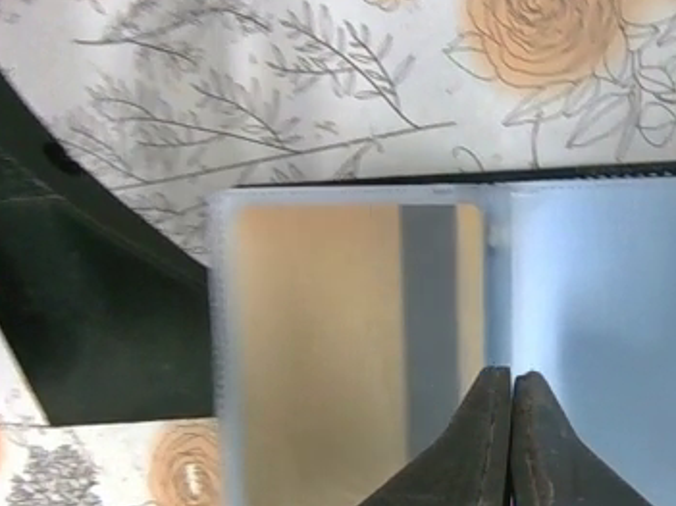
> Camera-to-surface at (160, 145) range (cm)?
26.6
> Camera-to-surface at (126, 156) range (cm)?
27.4
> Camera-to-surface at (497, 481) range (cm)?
9.0
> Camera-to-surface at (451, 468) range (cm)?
9.5
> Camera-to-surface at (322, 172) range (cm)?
23.1
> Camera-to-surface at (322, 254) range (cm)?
17.1
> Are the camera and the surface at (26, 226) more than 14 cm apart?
yes
